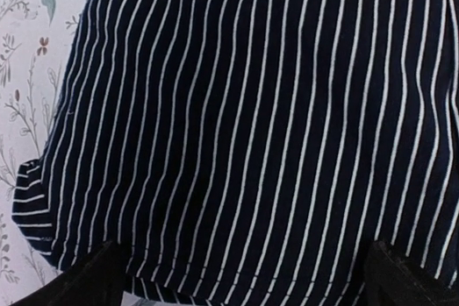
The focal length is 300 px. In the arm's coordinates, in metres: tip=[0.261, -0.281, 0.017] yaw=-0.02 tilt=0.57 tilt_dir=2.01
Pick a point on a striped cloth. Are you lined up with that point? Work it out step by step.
Striped cloth: pixel (283, 88)
Spot straight below the gripper: (251, 252)
Gap right in the image ≈ 0.011 m
Gap up in the image ≈ 0.059 m
Image right, in the arm's axes = (cos(yaw), sin(yaw)) = (cos(-0.02), sin(-0.02)) = (1.000, -0.020)
Image up, in the arm's axes = (-sin(yaw), cos(yaw)) = (0.020, 1.000)
Move = gap right × image right + gap up × image up = 0.011 × (1.000, -0.020) + 0.059 × (0.020, 1.000) = (0.012, 0.059) m
Goal = tip + move = (0.261, -0.281) + (0.012, 0.059) = (0.273, -0.222) m
Length of the move = √(0.012² + 0.059²) = 0.060 m
Lined up (within 0.02 m)? 0.060 ≥ 0.02, so no
